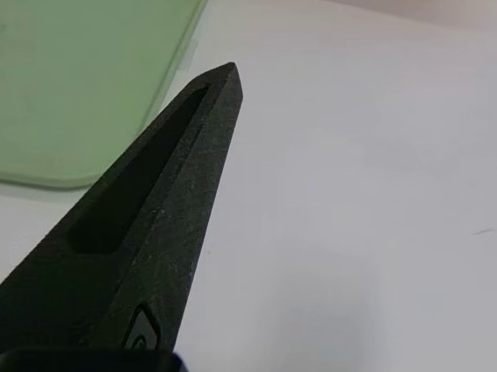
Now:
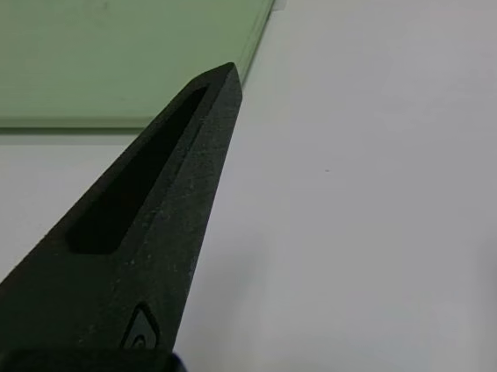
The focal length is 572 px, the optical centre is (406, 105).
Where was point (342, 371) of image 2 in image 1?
out of view
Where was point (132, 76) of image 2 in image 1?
[29, 119]
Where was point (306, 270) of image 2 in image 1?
[181, 347]
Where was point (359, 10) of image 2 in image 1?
[260, 85]
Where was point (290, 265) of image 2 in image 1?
hidden
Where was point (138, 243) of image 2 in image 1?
on the gripper
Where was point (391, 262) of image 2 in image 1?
[256, 346]
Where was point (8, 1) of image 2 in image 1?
out of view
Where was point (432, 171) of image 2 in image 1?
[302, 263]
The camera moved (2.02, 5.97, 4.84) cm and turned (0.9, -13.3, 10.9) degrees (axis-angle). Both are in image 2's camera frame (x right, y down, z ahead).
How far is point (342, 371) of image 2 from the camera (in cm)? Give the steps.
In image 1: out of view, so can't triangulate
Depth ~ 18.2 cm
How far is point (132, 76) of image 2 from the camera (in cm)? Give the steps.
In image 1: (29, 119)
Lens distortion: small
With the camera's turn undone = (29, 119) rotated by (-0.9, 13.3, -10.9) degrees = (205, 178)
Parallax in y = 178 - 76 = 102 px
Pixels from centre = 178 - 105 = 73 px
Depth = (focal length * move down - pixels from centre * move ahead) / parallax = (572 * 5.97 - 73 * 4.84) / 102 = (3414.84 - 353.32) / 102 = 3061.52 / 102 = 30.0 cm
